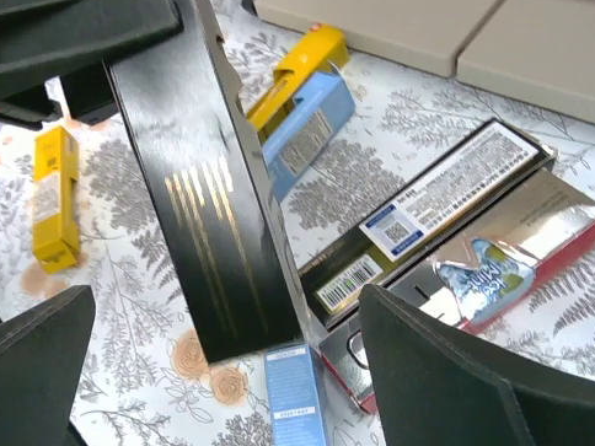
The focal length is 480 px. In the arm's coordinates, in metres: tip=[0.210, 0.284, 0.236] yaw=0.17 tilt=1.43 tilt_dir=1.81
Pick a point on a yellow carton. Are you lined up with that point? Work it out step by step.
Yellow carton: pixel (54, 226)
Spot straight below the gripper: (267, 334)
Offset right in the picture: about -0.267 m
Offset up in the picture: about 0.191 m
Picture right, in the arm's axes = (cos(yaw), sin(yaw)) = (cos(0.17), sin(0.17)) = (0.986, 0.169)
Picture up, in the arm's axes = (-sin(yaw), cos(yaw)) = (-0.169, 0.986)
Move = offset right * picture right + offset up * picture up = -0.267 * (0.986, 0.169) + 0.191 * (-0.169, 0.986) = (-0.296, 0.143) m
Goal = tip + move = (0.210, 0.284) + (-0.296, 0.143) = (-0.086, 0.427) m
Length of the move = sqrt((-0.296)^2 + 0.143^2) = 0.329 m
Lined up (within 0.02 m)? 0.329 >= 0.02, so no
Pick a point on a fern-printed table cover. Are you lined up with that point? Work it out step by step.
Fern-printed table cover: pixel (175, 425)
Spot straight below the gripper: (267, 334)
Offset right in the picture: about -0.143 m
Offset up in the picture: about 0.005 m, ignoring height (the point only appears below the landing spot because of the viewpoint)
Picture right, in the arm's axes = (cos(yaw), sin(yaw)) = (cos(0.17), sin(0.17)) = (0.986, 0.169)
Picture up, in the arm's axes = (-sin(yaw), cos(yaw)) = (-0.169, 0.986)
Move = offset right * picture right + offset up * picture up = -0.143 * (0.986, 0.169) + 0.005 * (-0.169, 0.986) = (-0.142, -0.019) m
Goal = tip + move = (0.210, 0.284) + (-0.142, -0.019) = (0.068, 0.265) m
Length of the move = sqrt((-0.142)^2 + (-0.019)^2) = 0.143 m
Lined up (within 0.02 m)? 0.143 >= 0.02, so no
